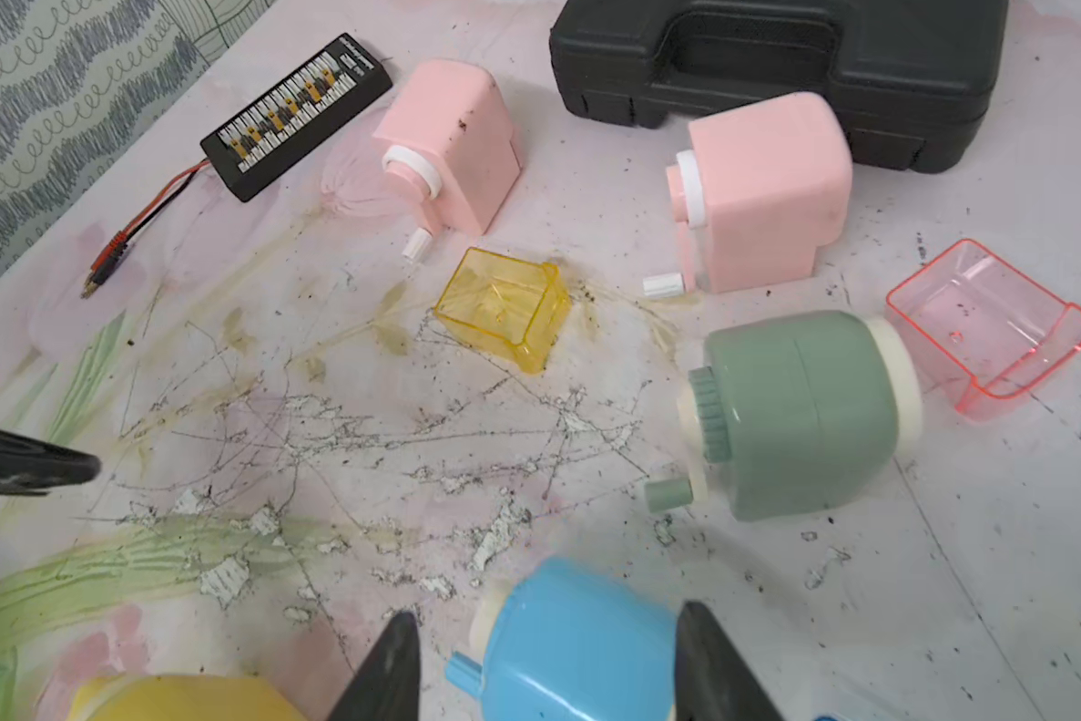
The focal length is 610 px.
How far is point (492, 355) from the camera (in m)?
0.35
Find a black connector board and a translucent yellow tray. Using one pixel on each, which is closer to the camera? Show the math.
Black connector board: at (266, 138), depth ≈ 46.1 cm
Translucent yellow tray: at (503, 305), depth ≈ 32.6 cm
Compare the depths: 32.6 < 46.1
Answer: translucent yellow tray
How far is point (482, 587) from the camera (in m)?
0.29
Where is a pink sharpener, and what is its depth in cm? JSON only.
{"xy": [442, 138], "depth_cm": 32.7}
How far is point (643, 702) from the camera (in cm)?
17.9
